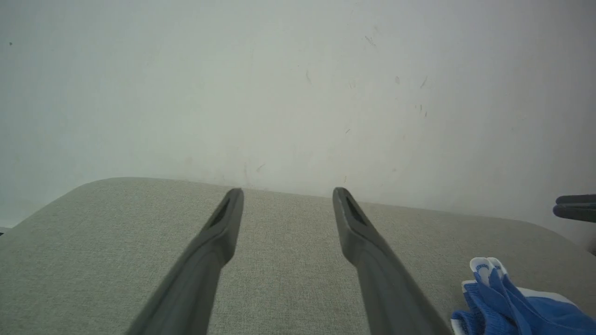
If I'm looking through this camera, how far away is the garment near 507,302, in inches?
7.7
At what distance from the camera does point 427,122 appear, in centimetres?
55.8
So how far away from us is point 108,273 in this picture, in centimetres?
23.4
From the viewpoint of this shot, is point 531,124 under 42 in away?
yes
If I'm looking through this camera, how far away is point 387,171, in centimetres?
61.0
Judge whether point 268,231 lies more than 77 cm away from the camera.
no
